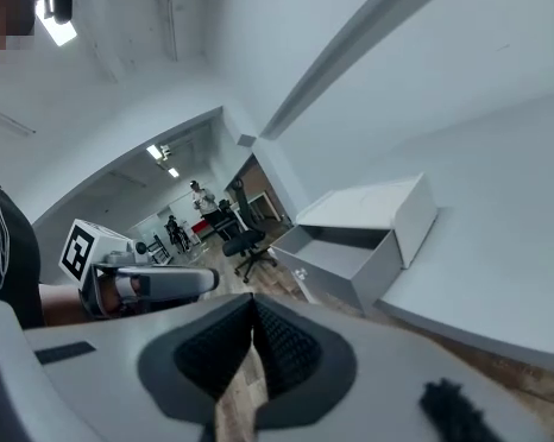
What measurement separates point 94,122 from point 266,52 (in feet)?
7.183

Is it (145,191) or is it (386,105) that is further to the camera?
(145,191)

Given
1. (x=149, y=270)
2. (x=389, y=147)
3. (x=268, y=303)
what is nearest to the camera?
(x=268, y=303)

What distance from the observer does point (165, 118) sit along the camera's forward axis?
5.554 feet

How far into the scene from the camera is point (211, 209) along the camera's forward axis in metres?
3.560

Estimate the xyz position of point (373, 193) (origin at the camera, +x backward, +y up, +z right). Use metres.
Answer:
(-0.336, 0.052, 0.192)

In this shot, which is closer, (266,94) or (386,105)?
(386,105)

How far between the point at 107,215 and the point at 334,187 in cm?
584.1

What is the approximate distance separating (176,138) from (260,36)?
2.957m

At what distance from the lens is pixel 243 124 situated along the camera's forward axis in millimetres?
2015

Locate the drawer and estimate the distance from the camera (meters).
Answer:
(342,263), 0.314 meters

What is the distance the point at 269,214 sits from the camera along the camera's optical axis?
3674mm

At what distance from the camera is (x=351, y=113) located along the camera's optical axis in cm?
112.6

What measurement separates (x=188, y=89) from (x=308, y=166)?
1.819 m

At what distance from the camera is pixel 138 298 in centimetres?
14.9

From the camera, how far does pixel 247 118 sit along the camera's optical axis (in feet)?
6.661

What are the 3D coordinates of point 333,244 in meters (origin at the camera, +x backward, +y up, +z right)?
(-0.384, -0.051, 0.121)

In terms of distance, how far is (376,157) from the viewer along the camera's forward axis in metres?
1.179
